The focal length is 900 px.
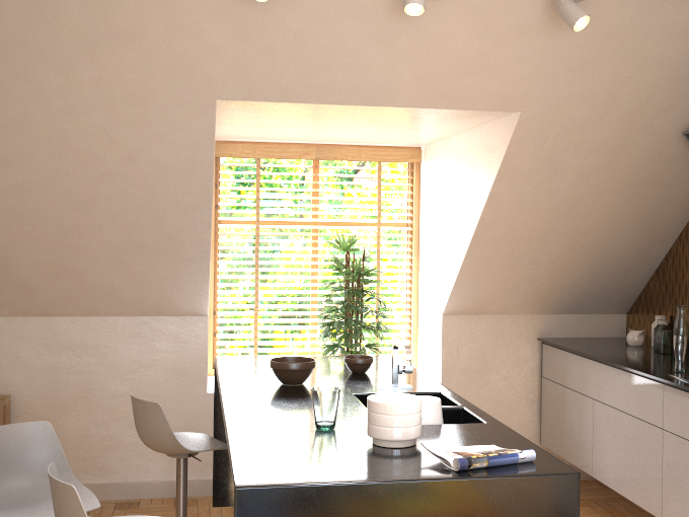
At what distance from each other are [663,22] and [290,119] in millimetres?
1912

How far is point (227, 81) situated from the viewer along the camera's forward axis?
3.98 meters

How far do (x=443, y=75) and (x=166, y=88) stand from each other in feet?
4.09

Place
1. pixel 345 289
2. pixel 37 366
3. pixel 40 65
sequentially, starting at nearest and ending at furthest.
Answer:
1. pixel 40 65
2. pixel 37 366
3. pixel 345 289

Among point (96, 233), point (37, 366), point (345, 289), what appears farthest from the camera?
point (345, 289)

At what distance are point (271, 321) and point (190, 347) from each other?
0.77m

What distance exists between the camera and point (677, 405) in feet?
13.5

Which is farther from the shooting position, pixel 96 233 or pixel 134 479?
pixel 134 479

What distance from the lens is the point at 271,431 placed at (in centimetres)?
312

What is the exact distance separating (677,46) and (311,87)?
169 centimetres

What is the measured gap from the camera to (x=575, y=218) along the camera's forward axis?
5.01 meters

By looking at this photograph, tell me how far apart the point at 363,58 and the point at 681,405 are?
7.03 ft

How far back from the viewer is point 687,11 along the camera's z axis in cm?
390

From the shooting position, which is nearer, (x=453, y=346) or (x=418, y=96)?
(x=418, y=96)

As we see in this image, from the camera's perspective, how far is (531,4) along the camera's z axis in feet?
12.4

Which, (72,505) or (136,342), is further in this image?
(136,342)

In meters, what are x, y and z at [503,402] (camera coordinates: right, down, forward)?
(1.02, 0.92, 5.76)

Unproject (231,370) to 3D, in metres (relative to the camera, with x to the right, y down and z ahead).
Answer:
(-0.55, 0.54, 4.41)

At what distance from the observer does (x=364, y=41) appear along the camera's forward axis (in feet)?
12.7

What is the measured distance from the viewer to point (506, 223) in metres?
4.99

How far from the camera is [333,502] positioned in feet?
8.21

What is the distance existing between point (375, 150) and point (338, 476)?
3789 mm

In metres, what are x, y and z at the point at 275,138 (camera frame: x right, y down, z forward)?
(-0.45, -0.78, 5.79)
